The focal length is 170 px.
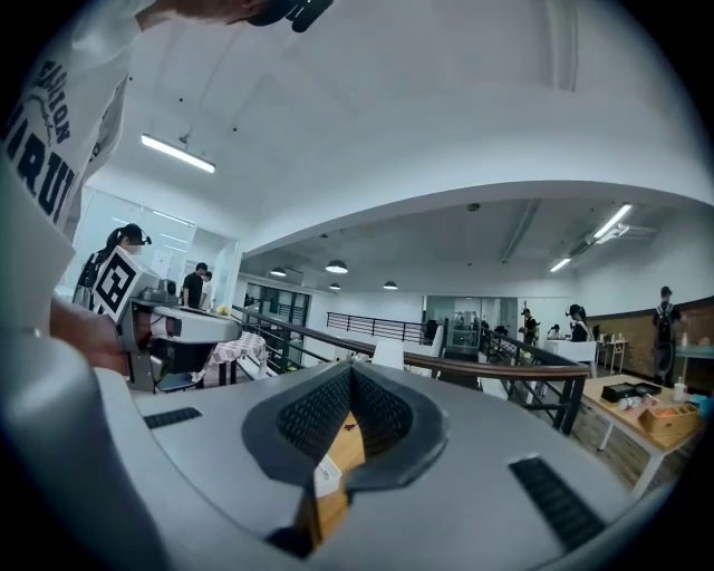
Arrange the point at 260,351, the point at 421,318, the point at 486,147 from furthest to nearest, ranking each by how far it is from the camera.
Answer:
the point at 421,318, the point at 260,351, the point at 486,147

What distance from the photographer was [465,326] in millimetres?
4941

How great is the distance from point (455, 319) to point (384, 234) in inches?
148.04

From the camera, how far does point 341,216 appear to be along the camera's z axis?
5.333 ft

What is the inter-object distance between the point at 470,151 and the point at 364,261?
5.31m

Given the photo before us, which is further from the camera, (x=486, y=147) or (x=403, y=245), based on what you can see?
(x=403, y=245)

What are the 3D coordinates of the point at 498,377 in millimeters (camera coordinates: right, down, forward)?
(807, 543, 701)

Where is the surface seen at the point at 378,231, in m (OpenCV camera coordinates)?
(0.634, -1.293, 4.279)

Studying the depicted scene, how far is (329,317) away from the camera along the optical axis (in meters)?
7.87

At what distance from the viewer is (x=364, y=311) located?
7.06 m

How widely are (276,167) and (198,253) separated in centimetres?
311.0

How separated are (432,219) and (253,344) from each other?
392.5 centimetres

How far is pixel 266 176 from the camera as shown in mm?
2887

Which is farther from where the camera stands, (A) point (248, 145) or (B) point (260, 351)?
(A) point (248, 145)

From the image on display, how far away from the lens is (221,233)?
278.9 cm

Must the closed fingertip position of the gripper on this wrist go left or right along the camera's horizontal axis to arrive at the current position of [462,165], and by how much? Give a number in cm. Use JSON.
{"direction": "right", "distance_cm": 83.5}

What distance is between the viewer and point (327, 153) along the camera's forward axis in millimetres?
2167

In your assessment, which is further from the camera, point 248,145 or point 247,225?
point 247,225

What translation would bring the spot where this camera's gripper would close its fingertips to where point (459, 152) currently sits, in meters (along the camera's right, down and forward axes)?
(0.870, -1.116, 0.953)

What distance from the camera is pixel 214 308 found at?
308.8 centimetres

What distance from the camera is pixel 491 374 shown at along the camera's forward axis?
2.375ft

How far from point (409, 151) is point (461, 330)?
558.0 cm

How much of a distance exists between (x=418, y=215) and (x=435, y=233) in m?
0.86

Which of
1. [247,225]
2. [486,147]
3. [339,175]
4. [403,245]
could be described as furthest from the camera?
[403,245]

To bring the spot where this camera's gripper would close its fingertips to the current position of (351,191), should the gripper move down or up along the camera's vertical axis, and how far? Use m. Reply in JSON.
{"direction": "up", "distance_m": 0.997}

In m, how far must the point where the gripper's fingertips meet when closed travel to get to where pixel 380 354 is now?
0.67

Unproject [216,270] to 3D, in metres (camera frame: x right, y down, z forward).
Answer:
(-3.452, -0.263, 3.561)
